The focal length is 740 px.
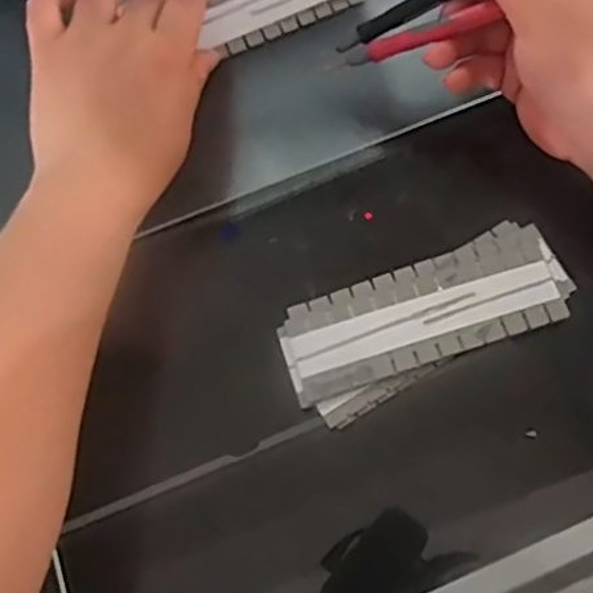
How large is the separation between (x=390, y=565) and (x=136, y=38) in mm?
508

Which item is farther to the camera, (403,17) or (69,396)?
(403,17)

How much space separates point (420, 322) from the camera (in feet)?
1.108

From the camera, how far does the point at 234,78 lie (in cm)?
40.3

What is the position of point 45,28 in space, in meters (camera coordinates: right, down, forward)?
(-0.115, -0.123, 0.339)

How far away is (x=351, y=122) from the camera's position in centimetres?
39.4

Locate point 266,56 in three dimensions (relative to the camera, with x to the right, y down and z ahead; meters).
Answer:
(-0.017, -0.134, 0.407)

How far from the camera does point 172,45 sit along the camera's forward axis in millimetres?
341

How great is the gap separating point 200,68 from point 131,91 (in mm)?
63

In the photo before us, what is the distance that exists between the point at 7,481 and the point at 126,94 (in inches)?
6.58

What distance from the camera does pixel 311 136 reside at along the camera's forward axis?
1.297 ft

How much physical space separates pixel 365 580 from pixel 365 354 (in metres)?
0.394

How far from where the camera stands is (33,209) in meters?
0.315

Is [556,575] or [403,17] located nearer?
[556,575]

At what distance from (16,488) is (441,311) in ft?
0.615

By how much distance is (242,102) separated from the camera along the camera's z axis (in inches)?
15.82

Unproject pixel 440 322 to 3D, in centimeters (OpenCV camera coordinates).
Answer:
(6.6, 1.2, 33.8)

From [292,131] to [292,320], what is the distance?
0.368 feet

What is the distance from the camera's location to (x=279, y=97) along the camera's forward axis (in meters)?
0.403

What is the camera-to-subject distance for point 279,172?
1.277 feet
